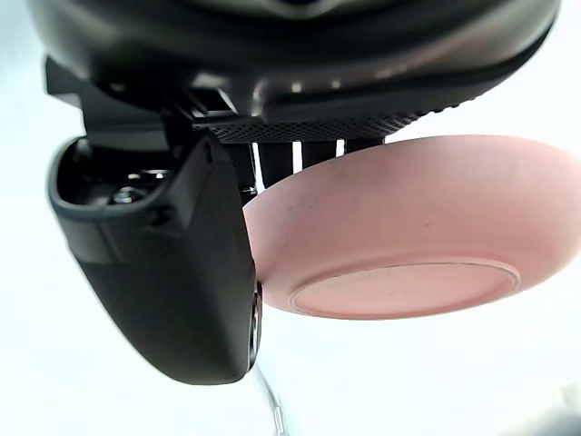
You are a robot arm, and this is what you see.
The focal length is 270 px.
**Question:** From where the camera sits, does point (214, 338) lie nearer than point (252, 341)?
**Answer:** Yes.

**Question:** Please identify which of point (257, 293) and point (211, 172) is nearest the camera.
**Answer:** Point (211, 172).

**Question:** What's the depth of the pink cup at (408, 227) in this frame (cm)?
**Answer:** 8.0 cm.

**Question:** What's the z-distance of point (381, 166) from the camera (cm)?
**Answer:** 8.1 cm.

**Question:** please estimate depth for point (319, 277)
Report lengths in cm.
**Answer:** 9.1 cm.

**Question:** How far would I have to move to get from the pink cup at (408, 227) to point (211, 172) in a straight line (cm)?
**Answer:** 5.6 cm.

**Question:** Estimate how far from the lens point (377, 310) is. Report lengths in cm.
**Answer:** 15.2 cm.

